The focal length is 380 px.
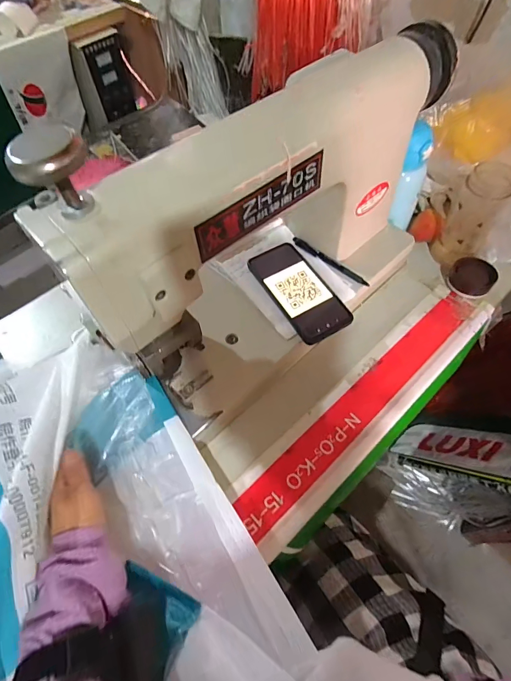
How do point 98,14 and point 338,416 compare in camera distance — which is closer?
point 338,416

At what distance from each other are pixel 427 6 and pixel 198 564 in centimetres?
107.8

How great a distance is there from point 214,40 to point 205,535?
54.47 inches

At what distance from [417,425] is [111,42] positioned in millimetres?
1608

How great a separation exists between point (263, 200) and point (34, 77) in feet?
4.386

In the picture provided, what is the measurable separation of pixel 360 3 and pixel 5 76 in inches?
42.50

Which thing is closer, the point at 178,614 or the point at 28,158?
the point at 178,614

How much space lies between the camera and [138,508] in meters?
0.421

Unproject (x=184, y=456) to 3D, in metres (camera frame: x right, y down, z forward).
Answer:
(-0.080, 0.130, 0.424)

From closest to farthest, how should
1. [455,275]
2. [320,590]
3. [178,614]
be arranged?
[178,614], [320,590], [455,275]

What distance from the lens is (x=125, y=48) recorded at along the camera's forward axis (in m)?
1.567

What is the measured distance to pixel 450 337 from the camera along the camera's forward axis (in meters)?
0.554

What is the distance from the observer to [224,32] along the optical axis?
1176 mm

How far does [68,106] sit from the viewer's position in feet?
4.475

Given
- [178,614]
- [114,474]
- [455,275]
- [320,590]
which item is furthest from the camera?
[455,275]

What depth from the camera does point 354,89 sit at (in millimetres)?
388

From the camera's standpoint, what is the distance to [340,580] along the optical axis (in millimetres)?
486

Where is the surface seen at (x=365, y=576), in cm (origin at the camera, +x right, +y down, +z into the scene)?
(14.2, 30.4, 48.6)

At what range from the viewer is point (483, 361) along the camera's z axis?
1.057 m

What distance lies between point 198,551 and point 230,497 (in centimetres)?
7.9

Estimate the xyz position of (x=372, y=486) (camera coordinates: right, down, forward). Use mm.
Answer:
(329, 409, 1057)

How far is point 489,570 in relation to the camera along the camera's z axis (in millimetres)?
975
